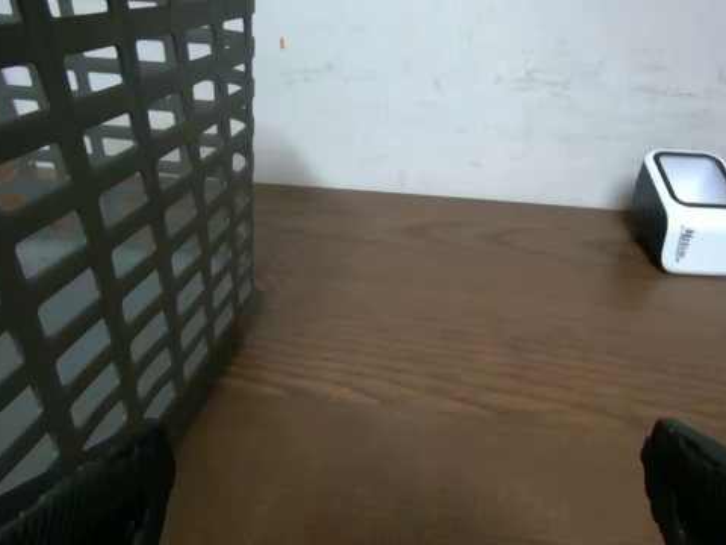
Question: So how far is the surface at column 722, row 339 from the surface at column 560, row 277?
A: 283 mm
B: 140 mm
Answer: B

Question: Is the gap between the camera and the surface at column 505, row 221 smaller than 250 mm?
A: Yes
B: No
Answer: B

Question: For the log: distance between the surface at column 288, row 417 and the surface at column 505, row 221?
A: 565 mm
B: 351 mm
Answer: B

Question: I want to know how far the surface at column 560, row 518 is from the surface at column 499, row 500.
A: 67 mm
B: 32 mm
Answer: B

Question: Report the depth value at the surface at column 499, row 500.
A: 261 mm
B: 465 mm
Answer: A

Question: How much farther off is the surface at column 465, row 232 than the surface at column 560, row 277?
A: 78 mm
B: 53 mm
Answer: A

